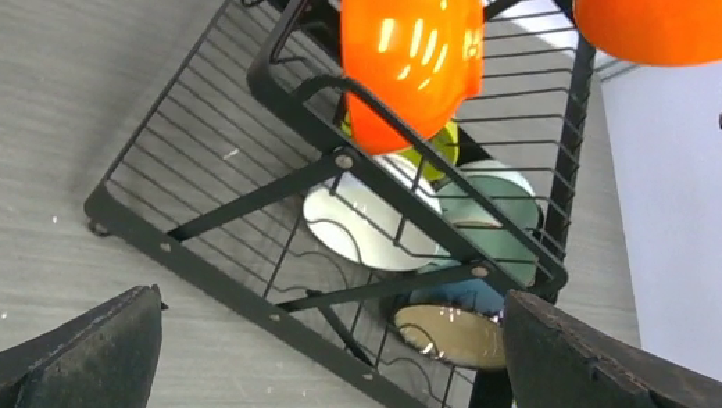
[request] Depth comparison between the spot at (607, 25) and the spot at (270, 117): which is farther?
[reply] The spot at (270, 117)
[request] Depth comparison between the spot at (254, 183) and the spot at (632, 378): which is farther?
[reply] The spot at (254, 183)
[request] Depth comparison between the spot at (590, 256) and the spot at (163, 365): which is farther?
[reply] The spot at (590, 256)
